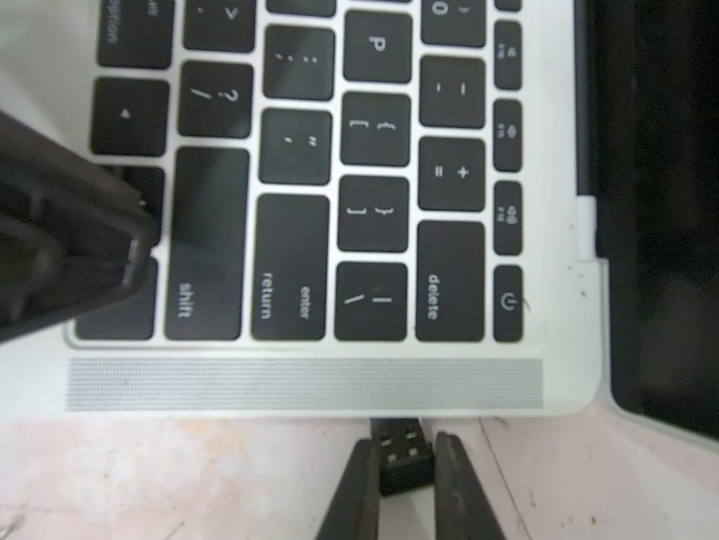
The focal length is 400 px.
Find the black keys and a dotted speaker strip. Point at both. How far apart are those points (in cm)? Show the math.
Black keys: pixel (293, 253), depth ≈ 9.0 cm
Dotted speaker strip: pixel (302, 385), depth ≈ 8.9 cm
Offset in the image plane ≈ 2.7 cm
Depth offset = 9.0 - 8.9 = 0.1 cm
Straight-line distance = √(offset in the image plane² + depth offset²) = √(2.7² + 0.1²) = 2.7 cm
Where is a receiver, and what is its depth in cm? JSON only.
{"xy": [400, 462], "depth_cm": 9.3}
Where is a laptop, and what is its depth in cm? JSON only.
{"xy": [567, 371], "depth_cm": 9.5}
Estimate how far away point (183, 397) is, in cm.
8.7
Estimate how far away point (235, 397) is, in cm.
8.8
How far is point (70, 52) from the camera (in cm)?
8.9
